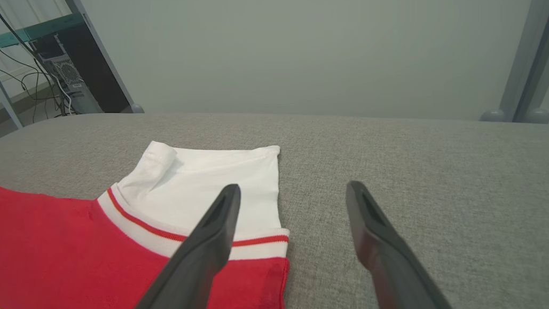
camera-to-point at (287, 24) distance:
48.4 cm
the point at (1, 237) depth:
22.9 cm
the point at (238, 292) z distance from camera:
14.0 cm
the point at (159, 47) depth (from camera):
61.9 cm
